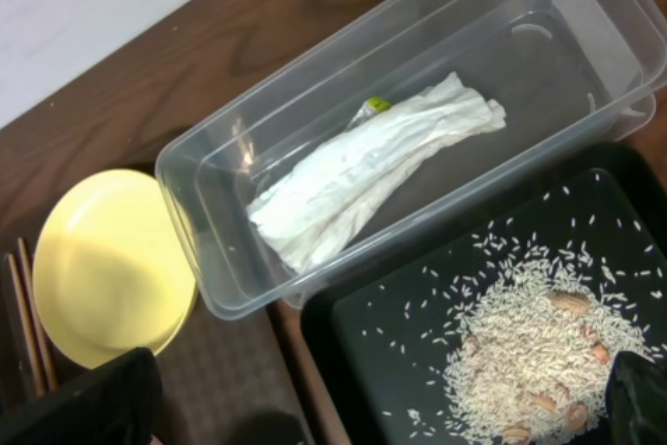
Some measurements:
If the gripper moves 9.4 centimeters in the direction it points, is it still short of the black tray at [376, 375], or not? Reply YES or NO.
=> YES
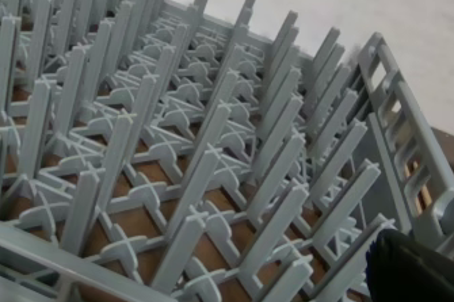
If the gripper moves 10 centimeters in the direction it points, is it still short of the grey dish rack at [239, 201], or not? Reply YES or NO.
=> YES
